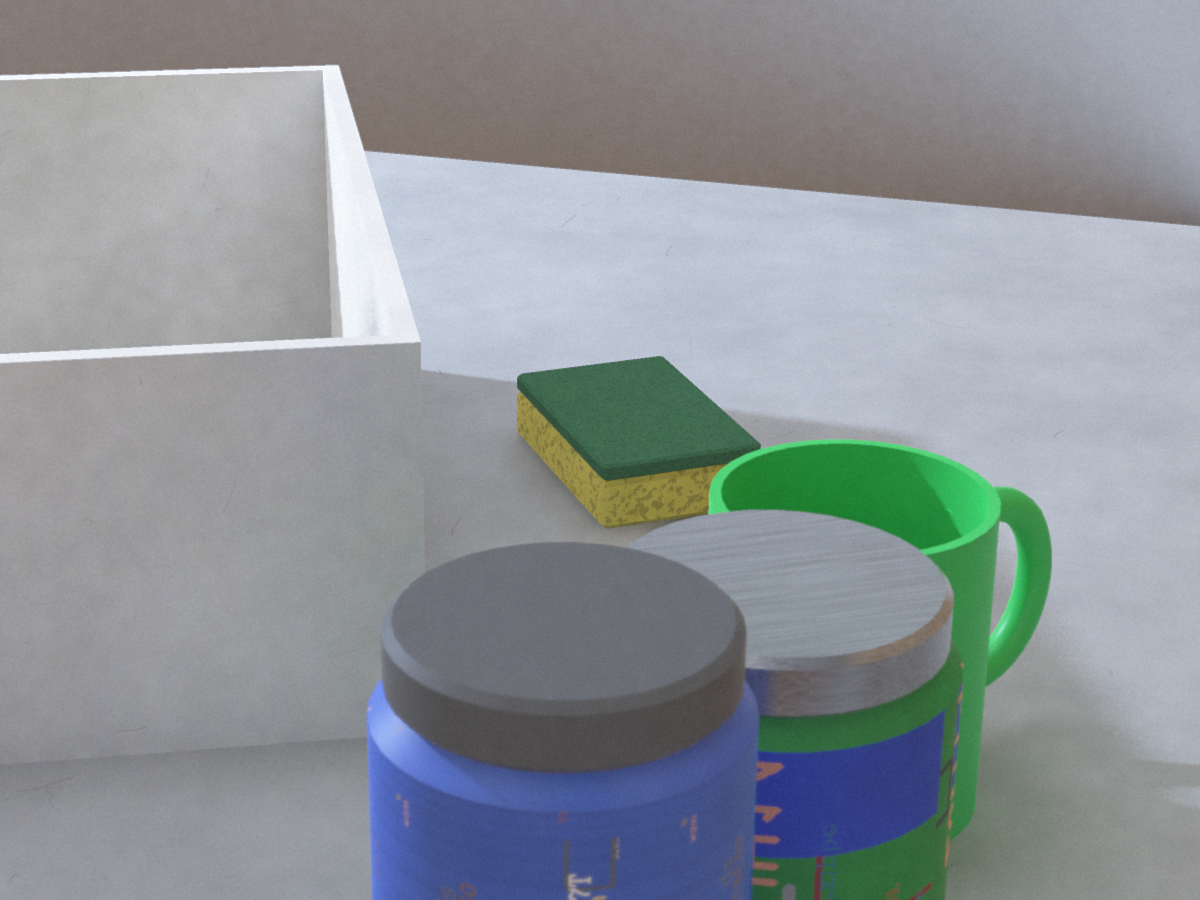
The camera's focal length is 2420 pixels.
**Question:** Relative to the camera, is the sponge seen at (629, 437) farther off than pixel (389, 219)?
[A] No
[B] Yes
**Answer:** A

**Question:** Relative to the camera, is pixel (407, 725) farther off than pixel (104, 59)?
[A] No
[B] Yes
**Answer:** A

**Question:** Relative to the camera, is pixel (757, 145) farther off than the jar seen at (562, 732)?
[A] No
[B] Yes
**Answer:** B

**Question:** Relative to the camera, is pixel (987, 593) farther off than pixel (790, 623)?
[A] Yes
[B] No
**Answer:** A

